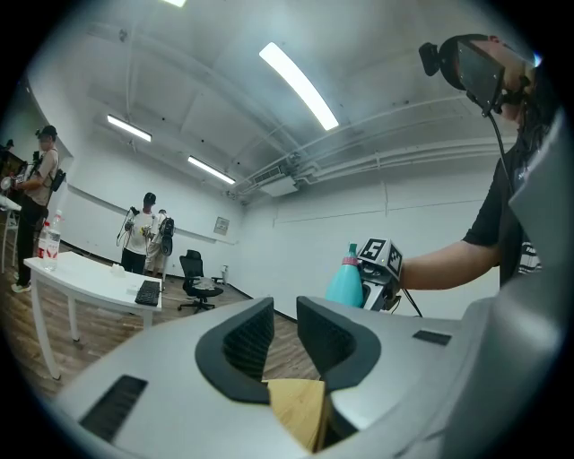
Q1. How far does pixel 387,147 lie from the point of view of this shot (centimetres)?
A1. The depth is 221.0 cm.

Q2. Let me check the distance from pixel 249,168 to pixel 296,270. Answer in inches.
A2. About 125.9 in apart.

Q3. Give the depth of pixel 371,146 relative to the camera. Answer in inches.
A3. I'd say 95.4 in.

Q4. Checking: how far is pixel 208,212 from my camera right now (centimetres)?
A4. Maybe 441.3 cm.

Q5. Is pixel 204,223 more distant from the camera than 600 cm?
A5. no

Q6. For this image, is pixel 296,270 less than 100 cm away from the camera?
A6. no

